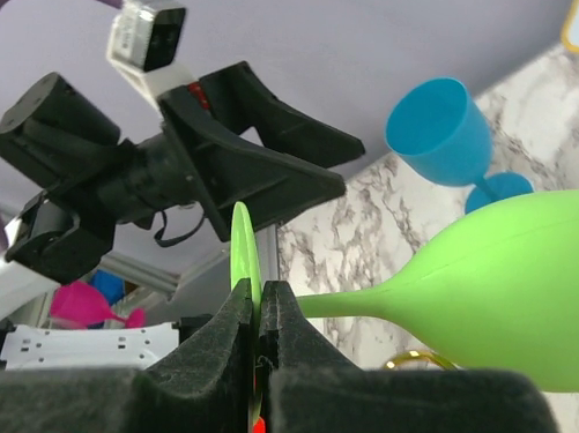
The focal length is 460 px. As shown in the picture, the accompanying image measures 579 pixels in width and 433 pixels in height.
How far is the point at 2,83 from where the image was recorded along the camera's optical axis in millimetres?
574

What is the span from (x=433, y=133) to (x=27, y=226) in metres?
0.389

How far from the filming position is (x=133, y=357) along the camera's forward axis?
0.520 metres

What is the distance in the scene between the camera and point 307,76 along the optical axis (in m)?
0.605

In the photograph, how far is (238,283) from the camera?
0.446ft

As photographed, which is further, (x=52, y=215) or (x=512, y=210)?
(x=52, y=215)

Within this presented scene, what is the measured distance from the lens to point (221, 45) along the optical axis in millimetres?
564

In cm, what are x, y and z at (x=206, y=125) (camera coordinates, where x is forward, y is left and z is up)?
(27.5, 5.0, 5.5)

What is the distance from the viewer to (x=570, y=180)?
459mm

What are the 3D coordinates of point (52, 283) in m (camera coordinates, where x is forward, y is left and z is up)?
(0.392, 0.208, -0.059)

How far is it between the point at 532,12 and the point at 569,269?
20.71 inches

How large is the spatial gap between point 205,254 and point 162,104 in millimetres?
654

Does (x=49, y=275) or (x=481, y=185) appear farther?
(x=481, y=185)

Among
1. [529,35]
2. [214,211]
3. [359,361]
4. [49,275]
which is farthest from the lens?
[529,35]

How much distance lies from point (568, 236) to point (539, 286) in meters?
0.020

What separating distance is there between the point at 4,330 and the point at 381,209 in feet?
1.593

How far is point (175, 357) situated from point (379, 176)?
1.958ft

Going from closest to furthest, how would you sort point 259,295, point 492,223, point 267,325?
point 267,325, point 259,295, point 492,223

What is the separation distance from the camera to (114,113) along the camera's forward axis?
0.620 m

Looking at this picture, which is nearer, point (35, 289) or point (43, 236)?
point (43, 236)

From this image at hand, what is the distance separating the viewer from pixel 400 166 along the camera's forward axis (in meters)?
0.635

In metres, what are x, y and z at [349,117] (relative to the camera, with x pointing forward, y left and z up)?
(0.659, -0.086, 0.142)

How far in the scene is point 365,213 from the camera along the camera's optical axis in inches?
25.34
